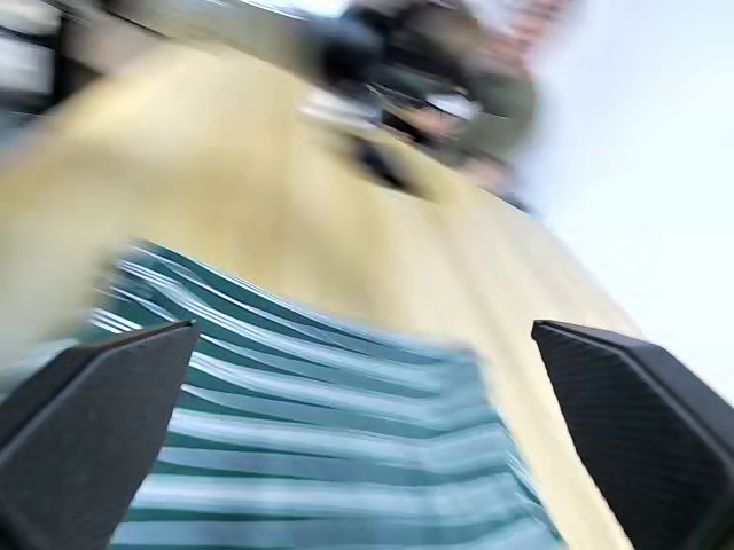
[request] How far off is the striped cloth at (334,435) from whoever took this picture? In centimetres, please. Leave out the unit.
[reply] 22.6
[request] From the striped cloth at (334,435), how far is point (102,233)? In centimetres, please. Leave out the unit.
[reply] 21.6
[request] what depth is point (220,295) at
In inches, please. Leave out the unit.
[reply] 10.2
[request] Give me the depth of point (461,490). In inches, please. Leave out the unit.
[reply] 9.6
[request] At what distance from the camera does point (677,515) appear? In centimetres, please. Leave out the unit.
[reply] 5.1
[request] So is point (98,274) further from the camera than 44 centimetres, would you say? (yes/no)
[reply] No.
